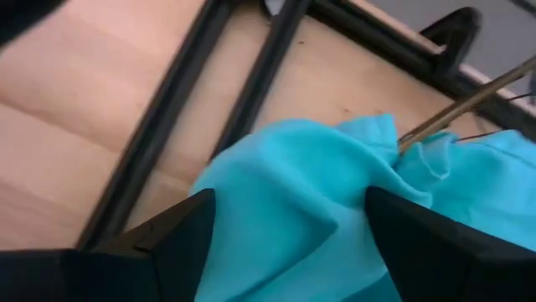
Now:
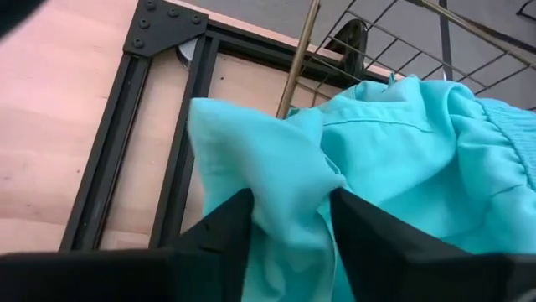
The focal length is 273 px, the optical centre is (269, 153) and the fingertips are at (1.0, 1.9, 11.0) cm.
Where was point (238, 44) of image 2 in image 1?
[328, 8]
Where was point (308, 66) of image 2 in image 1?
[396, 50]
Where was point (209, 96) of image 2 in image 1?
[285, 59]
